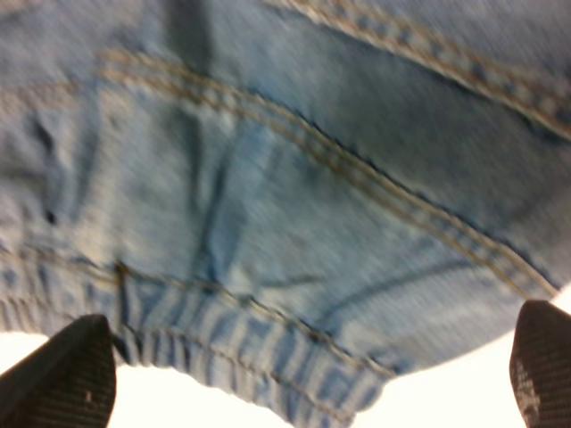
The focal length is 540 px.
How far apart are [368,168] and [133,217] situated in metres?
0.08

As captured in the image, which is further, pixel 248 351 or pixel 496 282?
pixel 248 351

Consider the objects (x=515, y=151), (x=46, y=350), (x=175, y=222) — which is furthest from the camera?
(x=175, y=222)

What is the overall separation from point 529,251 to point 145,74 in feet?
0.45

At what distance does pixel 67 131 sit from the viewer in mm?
199

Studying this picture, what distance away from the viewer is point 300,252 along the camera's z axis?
186 mm

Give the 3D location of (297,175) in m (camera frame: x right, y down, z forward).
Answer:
(0.004, -0.013, 0.182)

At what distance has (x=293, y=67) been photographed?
6.98 inches

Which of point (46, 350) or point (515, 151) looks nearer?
point (46, 350)

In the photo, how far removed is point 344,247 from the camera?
0.18 m

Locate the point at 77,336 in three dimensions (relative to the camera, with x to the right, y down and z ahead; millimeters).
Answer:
(-36, 22, 96)

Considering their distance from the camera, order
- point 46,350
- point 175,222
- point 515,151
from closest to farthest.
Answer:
1. point 46,350
2. point 515,151
3. point 175,222

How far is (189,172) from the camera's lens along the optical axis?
0.611ft

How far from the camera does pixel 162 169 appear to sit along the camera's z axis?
0.610ft

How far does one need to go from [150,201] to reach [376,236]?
0.252 feet

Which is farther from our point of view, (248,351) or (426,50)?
(248,351)

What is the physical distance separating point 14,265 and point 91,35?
9.4 centimetres

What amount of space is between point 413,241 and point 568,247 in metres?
0.04

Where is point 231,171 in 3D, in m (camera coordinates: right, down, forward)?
(-0.019, -0.014, 0.189)

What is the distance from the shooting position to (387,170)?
171mm

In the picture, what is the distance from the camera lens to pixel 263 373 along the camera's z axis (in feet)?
0.65

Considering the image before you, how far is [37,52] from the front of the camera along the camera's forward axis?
20.5cm

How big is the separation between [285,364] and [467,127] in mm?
101
